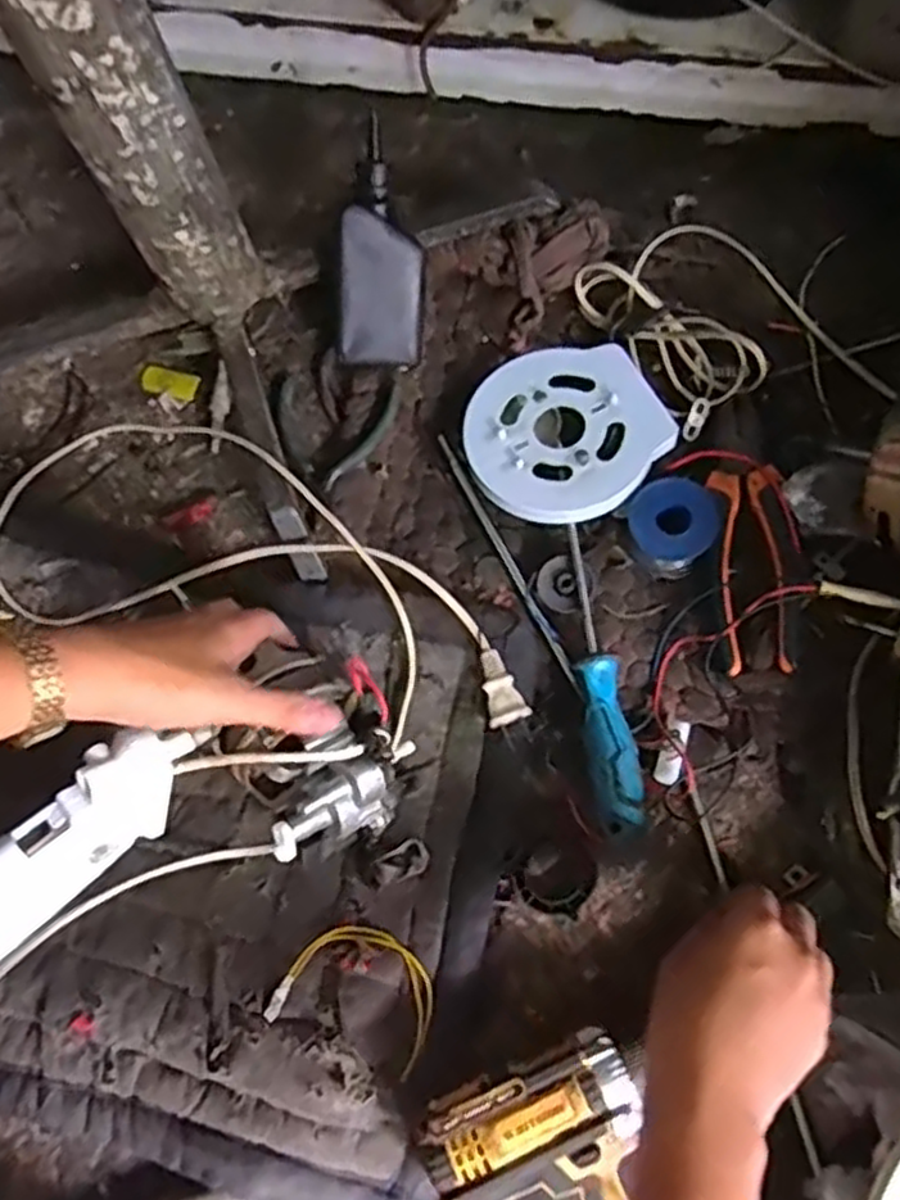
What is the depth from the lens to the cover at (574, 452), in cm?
56.2
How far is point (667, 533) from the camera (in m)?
0.531
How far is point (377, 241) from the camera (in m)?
0.519
